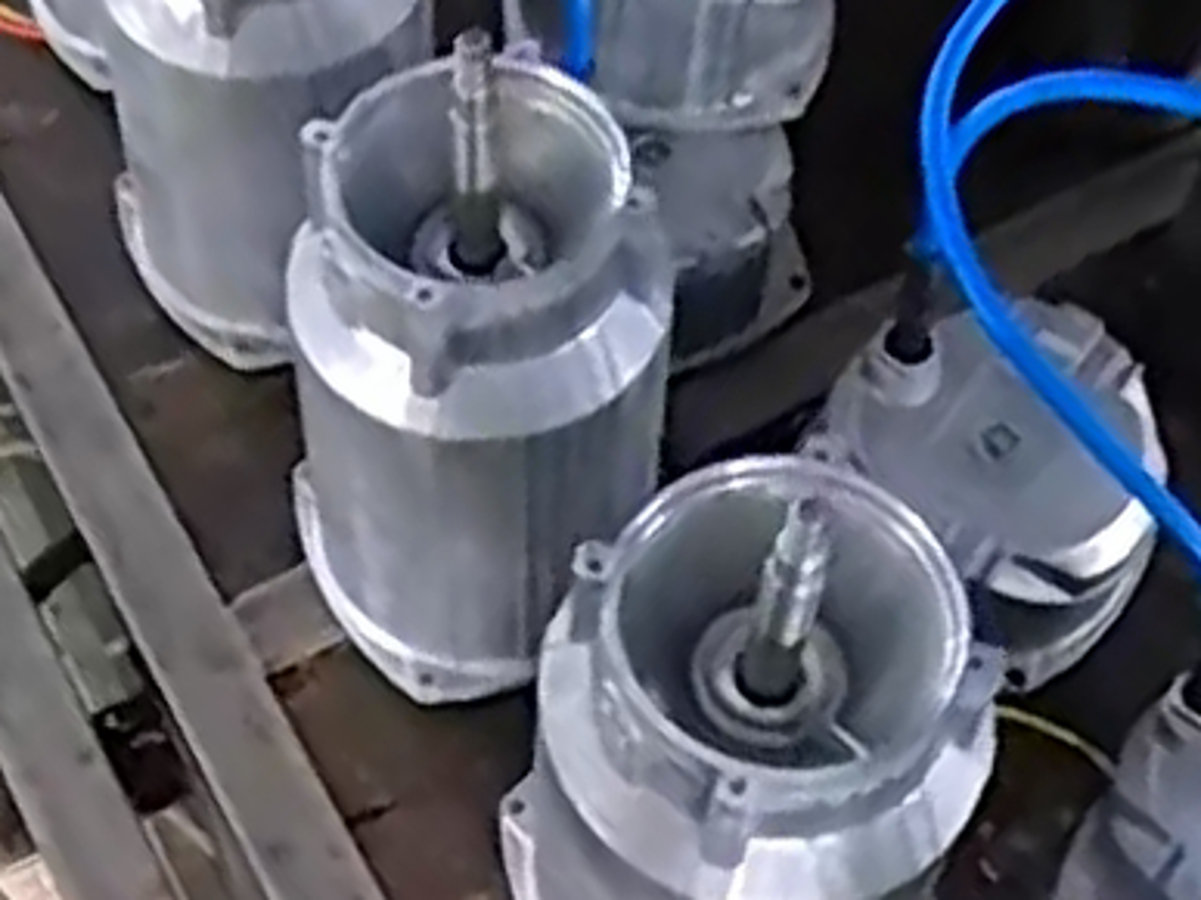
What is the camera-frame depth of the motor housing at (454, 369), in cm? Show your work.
Edges: (479, 32), (479, 702)
Real span parallel to the image plane ≈ 22.1 cm
Apparent span = 702 - 32 = 670 px
Focal length ≈ 1750 px
Depth = focal length × real span / apparent span = 1750 × 22.1 / 670 = 57.7 cm
